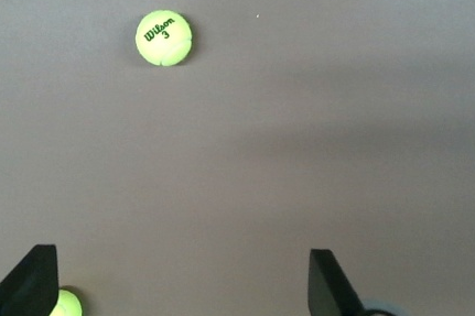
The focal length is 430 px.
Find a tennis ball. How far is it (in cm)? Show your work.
Pixel: (164, 35)
Edges: (136, 37), (191, 37)
Size in pixels = 191 − 136 = 55 px
Real size ≈ 6.6 cm
Distance from the camera = focal length × real size ÷ size in pixels = 430 × 6.6 ÷ 55 = 51.6 cm
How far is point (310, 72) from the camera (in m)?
0.569
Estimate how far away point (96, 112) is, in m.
0.582
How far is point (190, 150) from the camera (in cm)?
59.0
